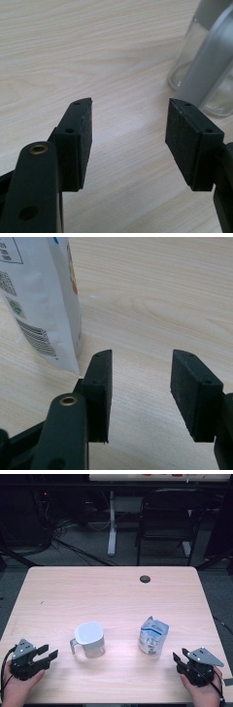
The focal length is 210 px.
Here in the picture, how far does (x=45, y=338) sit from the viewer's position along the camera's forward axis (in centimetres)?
14.4

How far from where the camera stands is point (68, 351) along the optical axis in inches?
5.86

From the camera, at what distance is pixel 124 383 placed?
165 mm

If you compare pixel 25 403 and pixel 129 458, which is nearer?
pixel 129 458

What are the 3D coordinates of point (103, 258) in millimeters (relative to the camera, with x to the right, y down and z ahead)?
(-18, -129, 287)

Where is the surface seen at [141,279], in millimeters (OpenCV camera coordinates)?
(31, -91, 257)

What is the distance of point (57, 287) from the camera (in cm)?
11.1

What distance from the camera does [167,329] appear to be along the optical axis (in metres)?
0.203

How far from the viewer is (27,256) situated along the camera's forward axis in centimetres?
10.0

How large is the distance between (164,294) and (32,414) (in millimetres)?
182

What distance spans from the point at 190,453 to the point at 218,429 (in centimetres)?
7.2

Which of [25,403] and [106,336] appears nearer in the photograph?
[25,403]

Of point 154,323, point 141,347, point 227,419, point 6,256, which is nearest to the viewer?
point 227,419

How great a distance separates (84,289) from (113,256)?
0.082 m

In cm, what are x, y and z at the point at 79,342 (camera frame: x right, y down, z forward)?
(-2.9, -0.9, 17.0)

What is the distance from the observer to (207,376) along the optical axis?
0.246 ft

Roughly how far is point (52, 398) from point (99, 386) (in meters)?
0.096

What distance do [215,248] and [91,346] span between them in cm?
26.7

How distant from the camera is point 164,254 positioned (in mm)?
298

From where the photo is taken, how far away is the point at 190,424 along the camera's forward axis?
78mm

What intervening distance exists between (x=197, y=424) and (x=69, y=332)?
9.2 centimetres

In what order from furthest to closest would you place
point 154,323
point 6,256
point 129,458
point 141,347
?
point 154,323 > point 141,347 > point 129,458 > point 6,256
